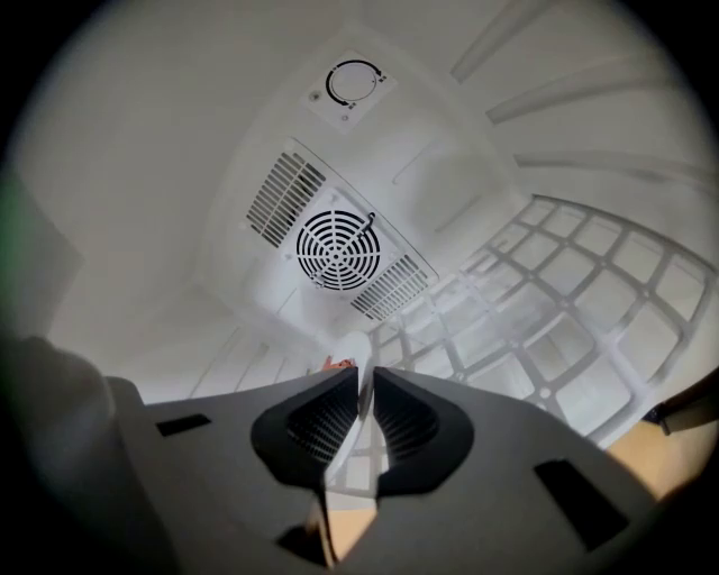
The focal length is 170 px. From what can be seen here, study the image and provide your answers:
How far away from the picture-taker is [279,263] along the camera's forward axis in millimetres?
168

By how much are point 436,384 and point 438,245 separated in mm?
122

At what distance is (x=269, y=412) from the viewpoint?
0.049m

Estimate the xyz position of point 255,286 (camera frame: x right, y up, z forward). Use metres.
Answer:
(-0.133, -0.003, 0.186)

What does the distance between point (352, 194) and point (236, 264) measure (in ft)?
0.504

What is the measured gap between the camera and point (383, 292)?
0.181m

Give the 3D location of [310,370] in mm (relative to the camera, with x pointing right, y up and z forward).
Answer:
(-83, -130, 236)

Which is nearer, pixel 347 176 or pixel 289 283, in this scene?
pixel 347 176

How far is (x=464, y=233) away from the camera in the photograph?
14.3cm

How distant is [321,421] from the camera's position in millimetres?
67

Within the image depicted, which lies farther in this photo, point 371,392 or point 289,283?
point 289,283

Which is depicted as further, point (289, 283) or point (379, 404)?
point (289, 283)

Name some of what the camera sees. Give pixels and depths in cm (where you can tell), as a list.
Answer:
- white wire shelf [562,302]
- dial [353,84]
- round fan grille [336,249]: 14.8 cm

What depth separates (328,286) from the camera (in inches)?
6.84

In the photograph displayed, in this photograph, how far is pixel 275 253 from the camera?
0.163 m

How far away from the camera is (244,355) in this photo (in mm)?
180

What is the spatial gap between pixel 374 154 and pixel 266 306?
206 millimetres

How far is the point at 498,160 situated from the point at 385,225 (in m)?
0.115
